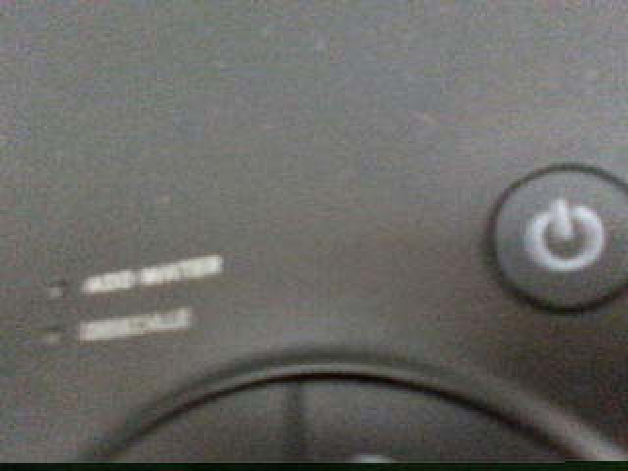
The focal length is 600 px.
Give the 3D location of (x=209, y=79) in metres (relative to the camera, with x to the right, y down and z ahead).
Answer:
(-0.012, -0.017, 0.065)

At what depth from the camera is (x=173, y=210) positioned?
0.202ft

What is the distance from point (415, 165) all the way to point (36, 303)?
0.042m

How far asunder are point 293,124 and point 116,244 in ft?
0.073

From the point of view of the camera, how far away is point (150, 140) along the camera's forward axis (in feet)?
0.213

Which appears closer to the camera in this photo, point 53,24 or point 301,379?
point 301,379

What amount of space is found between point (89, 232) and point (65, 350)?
12 millimetres

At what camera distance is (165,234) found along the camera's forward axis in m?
0.061

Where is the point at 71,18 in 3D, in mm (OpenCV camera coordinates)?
(-30, -26, 73)

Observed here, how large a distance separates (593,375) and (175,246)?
1.56 inches

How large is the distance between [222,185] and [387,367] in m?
0.025

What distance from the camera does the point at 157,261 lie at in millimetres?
61

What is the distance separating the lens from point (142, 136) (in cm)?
6.5

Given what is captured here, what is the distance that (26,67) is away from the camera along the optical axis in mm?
73

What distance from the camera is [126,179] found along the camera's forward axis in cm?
6.4

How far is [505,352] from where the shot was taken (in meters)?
0.049

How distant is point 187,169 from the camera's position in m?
0.063

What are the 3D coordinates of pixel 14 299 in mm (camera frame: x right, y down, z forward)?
(-33, 7, 65)

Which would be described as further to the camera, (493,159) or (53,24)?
(53,24)
